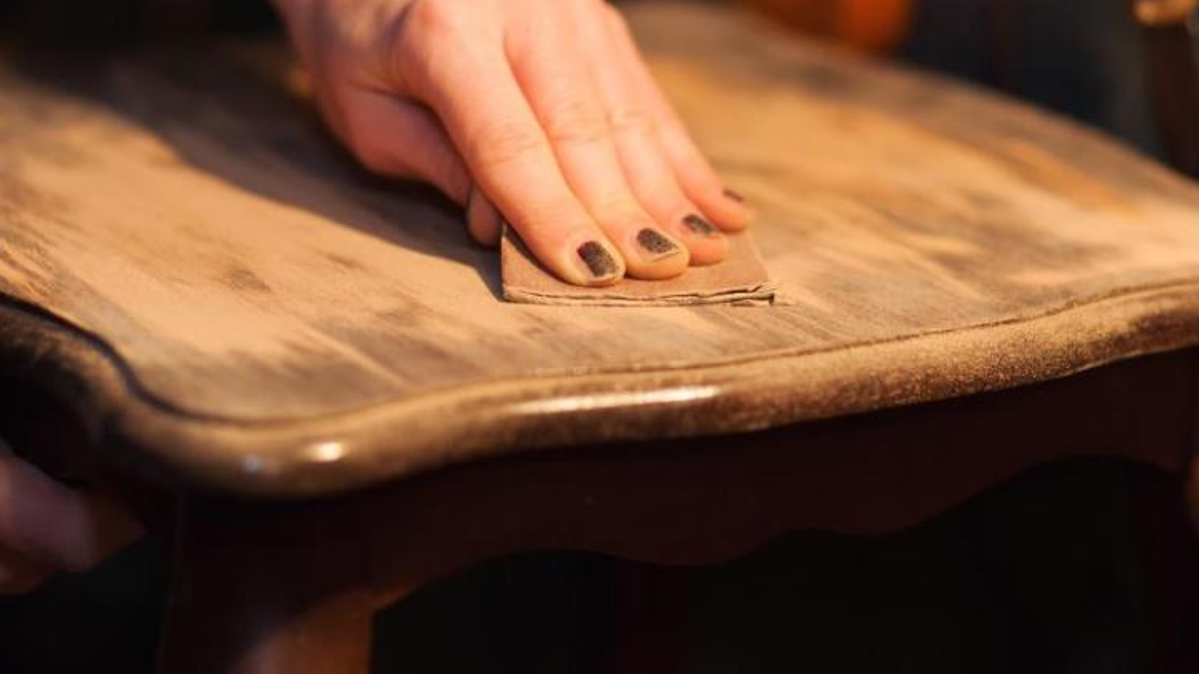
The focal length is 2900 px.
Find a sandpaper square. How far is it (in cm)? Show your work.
Location: (644, 293)
Edge pixels: (503, 281), (774, 284)
Size in the image = √((774 − 503)² + (284 − 281)²) = 271 px
Real size ≈ 7.0 cm
Distance = focal length × real size ÷ size in the image = 2900 × 7.0 ÷ 271 = 74.9 cm
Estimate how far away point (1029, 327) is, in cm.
74.2
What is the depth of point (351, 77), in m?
0.834
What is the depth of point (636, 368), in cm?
69.8
